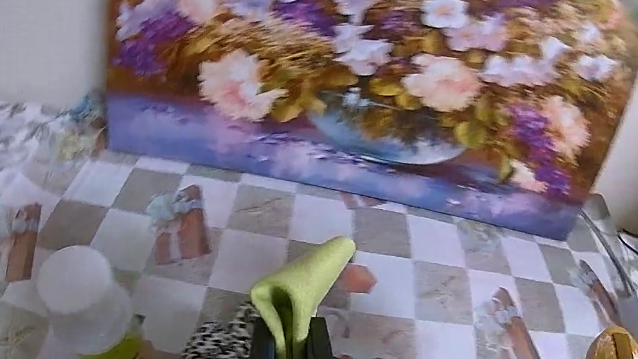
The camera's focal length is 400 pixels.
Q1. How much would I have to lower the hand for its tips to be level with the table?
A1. I'd estimate 17.5 cm.

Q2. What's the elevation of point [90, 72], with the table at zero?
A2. It's 5.4 cm up.

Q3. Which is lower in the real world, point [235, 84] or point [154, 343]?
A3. It's point [154, 343].

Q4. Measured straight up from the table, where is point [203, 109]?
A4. Its height is 6.4 cm.

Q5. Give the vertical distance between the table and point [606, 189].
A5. It's 3.7 cm up.

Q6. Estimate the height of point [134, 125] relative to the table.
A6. Its height is 3.6 cm.

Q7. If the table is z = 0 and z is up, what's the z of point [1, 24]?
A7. Its height is 13.0 cm.

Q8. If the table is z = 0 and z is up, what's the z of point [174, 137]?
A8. Its height is 2.8 cm.

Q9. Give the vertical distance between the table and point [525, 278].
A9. It's 0.0 cm up.

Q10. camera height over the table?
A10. The camera is at 29.6 cm.

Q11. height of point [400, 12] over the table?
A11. It's 19.7 cm up.

